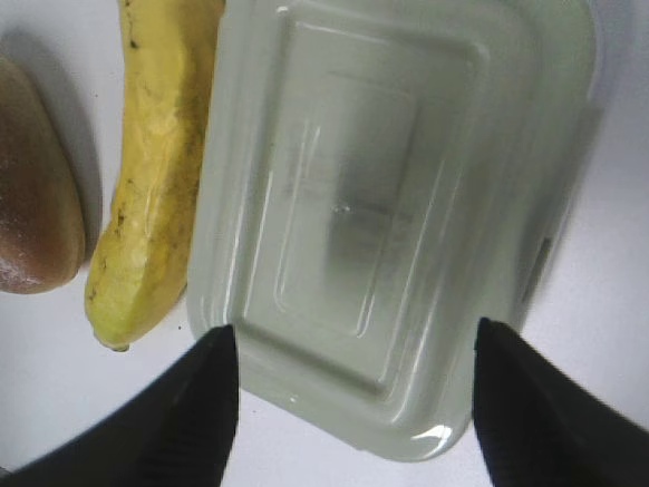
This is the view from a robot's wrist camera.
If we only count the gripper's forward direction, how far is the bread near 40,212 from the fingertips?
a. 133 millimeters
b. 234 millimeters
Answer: a
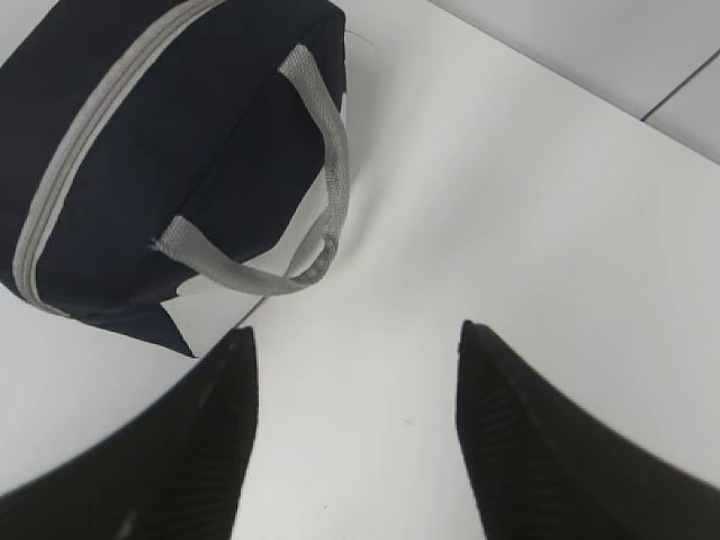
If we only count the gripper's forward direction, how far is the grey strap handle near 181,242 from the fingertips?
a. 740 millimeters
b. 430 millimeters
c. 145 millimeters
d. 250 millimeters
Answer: c
